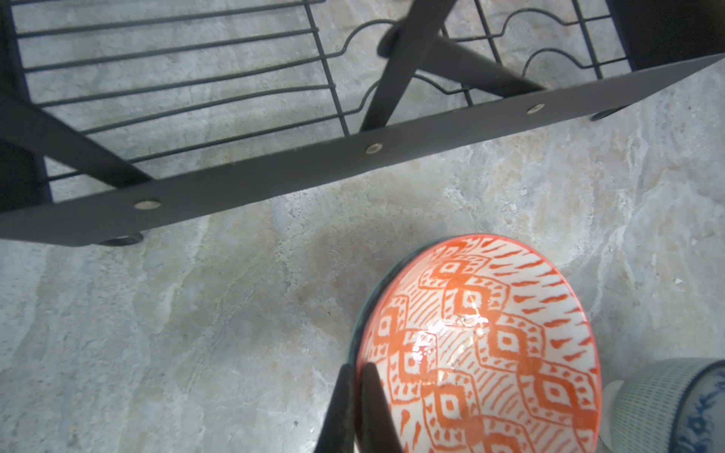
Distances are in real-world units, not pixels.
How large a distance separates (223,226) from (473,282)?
0.491 feet

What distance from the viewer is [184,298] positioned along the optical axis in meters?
0.14

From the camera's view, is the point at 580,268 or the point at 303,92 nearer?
the point at 303,92

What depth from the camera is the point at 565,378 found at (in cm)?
12.9

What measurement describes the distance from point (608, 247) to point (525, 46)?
6.70 inches

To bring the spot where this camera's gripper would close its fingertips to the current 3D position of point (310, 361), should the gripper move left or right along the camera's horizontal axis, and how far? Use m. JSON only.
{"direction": "left", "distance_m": 0.029}

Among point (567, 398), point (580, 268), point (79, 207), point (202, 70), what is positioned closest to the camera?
point (79, 207)

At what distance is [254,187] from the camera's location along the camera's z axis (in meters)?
0.12

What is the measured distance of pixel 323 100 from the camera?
0.17m

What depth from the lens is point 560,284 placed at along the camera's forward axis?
0.430ft

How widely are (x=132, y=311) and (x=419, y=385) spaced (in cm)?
16.1

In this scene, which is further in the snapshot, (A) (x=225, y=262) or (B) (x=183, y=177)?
(A) (x=225, y=262)

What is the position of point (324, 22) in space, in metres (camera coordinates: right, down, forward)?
(-0.022, -0.134, 0.174)

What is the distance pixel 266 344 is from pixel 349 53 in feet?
0.61

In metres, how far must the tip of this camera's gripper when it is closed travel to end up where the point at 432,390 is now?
0.07

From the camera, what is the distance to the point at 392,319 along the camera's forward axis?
13.1 centimetres

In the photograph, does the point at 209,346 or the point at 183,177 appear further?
the point at 209,346

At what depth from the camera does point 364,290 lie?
166 millimetres

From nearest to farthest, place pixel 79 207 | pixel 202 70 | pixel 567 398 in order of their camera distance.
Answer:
pixel 79 207 < pixel 567 398 < pixel 202 70

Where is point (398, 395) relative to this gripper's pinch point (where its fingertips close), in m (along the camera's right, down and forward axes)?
(0.021, 0.027, 0.032)

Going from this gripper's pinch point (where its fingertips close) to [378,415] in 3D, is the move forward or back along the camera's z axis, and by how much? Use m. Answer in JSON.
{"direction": "back", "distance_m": 0.027}

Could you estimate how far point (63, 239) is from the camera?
0.10 meters

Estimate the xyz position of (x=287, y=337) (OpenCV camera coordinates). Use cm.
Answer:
(-4.2, 6.1, 15.3)

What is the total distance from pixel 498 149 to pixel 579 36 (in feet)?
0.44

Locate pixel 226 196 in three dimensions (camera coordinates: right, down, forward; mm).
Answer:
(-59, -14, 114)

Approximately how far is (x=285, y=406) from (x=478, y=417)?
0.11 metres

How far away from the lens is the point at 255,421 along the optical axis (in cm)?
14.4
